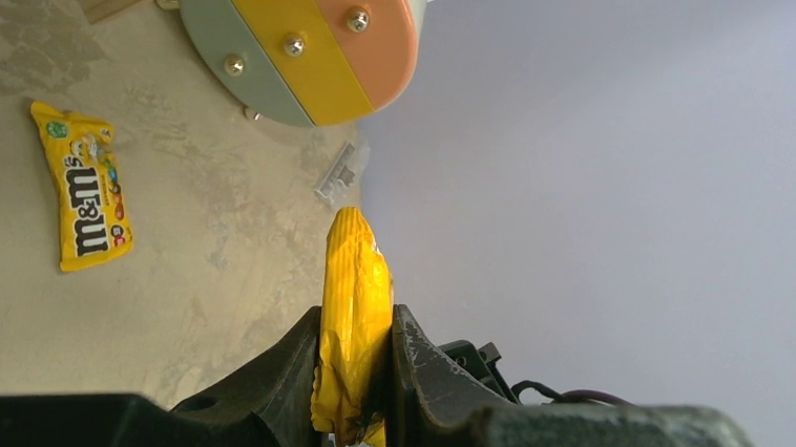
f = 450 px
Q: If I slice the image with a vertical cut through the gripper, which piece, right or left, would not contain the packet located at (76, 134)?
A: Right.
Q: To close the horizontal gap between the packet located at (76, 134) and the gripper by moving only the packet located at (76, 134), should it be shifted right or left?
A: Right.
